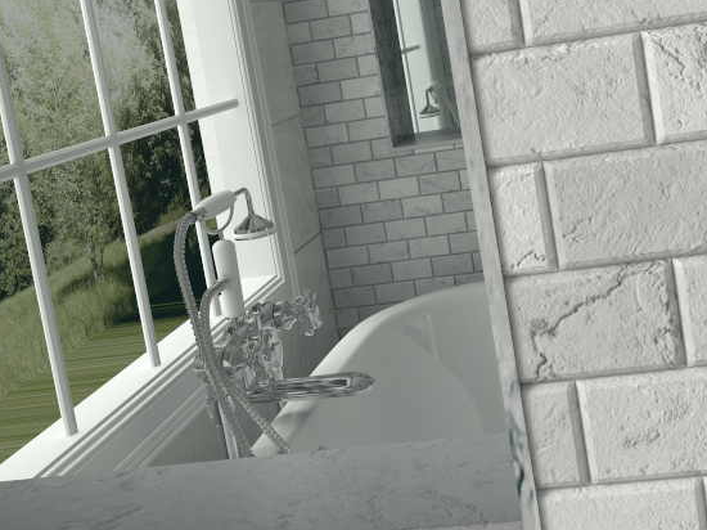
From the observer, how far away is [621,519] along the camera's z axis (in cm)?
70

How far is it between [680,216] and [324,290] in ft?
1.10

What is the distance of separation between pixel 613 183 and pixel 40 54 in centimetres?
49

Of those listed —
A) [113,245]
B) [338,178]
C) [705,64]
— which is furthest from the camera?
[113,245]

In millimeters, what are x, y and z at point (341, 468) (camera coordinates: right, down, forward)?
(-8, 160, 934)

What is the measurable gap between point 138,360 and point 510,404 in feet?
1.22

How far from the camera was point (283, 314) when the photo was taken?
0.91 meters

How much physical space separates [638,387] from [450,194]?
244 millimetres

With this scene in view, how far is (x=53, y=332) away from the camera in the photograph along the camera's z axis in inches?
38.0

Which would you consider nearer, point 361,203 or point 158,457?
point 361,203

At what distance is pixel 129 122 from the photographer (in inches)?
35.7

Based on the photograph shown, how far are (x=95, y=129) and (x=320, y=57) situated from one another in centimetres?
19

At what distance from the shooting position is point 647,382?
2.21 ft

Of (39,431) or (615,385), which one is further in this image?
(39,431)

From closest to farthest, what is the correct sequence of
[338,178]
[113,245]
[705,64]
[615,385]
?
[705,64]
[615,385]
[338,178]
[113,245]

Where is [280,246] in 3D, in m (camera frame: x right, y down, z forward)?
(-0.06, -0.02, 0.90)

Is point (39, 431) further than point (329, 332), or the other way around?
point (39, 431)

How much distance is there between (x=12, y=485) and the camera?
1007 mm

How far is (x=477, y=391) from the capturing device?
0.89 meters

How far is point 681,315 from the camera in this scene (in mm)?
661

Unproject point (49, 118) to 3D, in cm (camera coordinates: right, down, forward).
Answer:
(-24, -12, 92)

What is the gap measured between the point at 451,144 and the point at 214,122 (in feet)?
0.61

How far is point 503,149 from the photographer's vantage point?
2.16 ft
